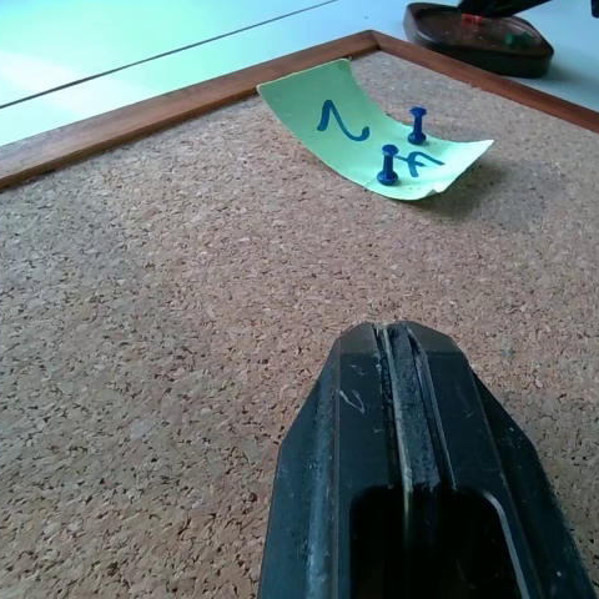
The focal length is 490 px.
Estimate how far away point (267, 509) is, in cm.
8.8
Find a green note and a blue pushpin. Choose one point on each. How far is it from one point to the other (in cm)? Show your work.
Green note: at (321, 102), depth ≈ 18.7 cm
Blue pushpin: at (414, 137), depth ≈ 19.1 cm
Offset in the image plane ≈ 3.8 cm
Depth offset = 19.1 - 18.7 = 0.4 cm
Straight-line distance = √(offset in the image plane² + depth offset²) = √(3.8² + 0.4²) = 3.8 cm
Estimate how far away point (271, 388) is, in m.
0.106
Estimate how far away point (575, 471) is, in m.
0.101
